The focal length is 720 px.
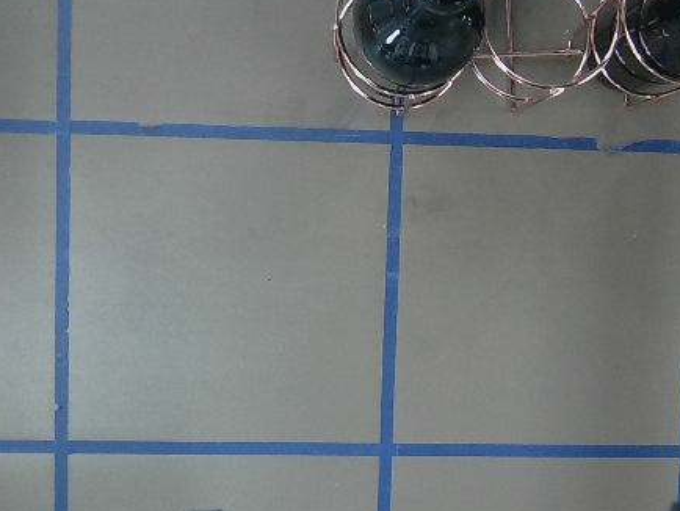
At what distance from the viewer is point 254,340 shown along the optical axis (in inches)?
21.71

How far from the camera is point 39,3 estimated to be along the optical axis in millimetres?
537

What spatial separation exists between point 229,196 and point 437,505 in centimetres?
28.5

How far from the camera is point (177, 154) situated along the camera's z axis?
1.781 feet

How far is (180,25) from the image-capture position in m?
0.536

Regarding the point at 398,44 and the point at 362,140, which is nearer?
the point at 398,44

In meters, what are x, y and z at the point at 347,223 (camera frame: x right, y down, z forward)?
(0.006, -0.024, 0.544)

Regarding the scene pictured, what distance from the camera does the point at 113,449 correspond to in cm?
55.9

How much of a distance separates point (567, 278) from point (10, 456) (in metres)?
0.441

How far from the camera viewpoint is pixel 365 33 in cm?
37.9

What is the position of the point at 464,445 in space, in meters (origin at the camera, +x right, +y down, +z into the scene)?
(0.096, 0.147, 0.554)

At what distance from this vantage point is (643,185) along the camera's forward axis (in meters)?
0.538

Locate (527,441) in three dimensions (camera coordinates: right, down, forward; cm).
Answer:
(14.5, 14.4, 55.3)

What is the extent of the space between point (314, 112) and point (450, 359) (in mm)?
213

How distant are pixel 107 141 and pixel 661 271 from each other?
0.429 metres

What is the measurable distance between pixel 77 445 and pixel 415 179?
32.3cm

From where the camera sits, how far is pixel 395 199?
1.779 feet

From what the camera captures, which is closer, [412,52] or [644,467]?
[412,52]

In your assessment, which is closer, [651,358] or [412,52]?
[412,52]

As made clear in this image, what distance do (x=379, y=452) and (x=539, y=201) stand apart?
8.95 inches

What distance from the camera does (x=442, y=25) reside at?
35.4 centimetres
